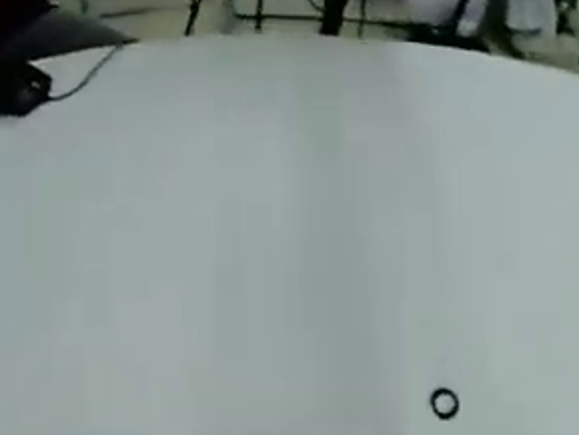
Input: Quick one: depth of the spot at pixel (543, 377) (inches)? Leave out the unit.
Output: 9.0
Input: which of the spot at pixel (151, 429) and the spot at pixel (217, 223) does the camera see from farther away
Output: spot at pixel (217, 223)
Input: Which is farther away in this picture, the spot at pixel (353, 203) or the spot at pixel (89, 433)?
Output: spot at pixel (353, 203)
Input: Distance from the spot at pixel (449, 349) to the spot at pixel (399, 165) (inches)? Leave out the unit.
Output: 6.1
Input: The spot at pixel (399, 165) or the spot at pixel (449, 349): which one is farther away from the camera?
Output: spot at pixel (399, 165)
